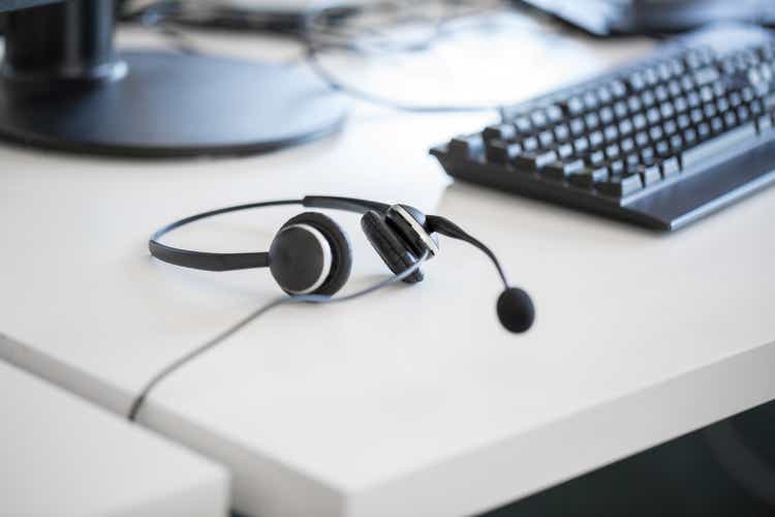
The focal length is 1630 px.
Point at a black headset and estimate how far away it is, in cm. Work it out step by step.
Pixel: (331, 251)
Endpoints: (157, 233), (529, 298)
Size in the image = √((529 − 157)² + (298 − 233)²) = 378 px
Actual size ≈ 24.0 cm
Depth = focal length × actual size ÷ size in the image = 1630 × 24.0 ÷ 378 = 103.5 cm
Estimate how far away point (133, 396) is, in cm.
92.2
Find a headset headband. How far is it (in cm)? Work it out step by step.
Pixel: (247, 257)
Endpoints: (156, 257), (385, 204)
Size in the image = √((385 − 156)² + (257 − 204)²) = 235 px
Actual size ≈ 15.3 cm
Depth = focal length × actual size ÷ size in the image = 1630 × 15.3 ÷ 235 = 106.1 cm
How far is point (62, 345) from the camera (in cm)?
97.0
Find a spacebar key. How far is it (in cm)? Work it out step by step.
Pixel: (718, 145)
Endpoints: (681, 162), (755, 127)
Size in the image = √((755 − 681)² + (162 − 127)²) = 82 px
Actual size ≈ 6.8 cm
Depth = focal length × actual size ÷ size in the image = 1630 × 6.8 ÷ 82 = 135.2 cm
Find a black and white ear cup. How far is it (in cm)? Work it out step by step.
Pixel: (310, 255)
Endpoints: (286, 222), (336, 292)
Size in the image = √((336 − 286)² + (292 − 222)²) = 86 px
Actual size ≈ 5.4 cm
Depth = focal length × actual size ÷ size in the image = 1630 × 5.4 ÷ 86 = 102.3 cm
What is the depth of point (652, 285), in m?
1.110
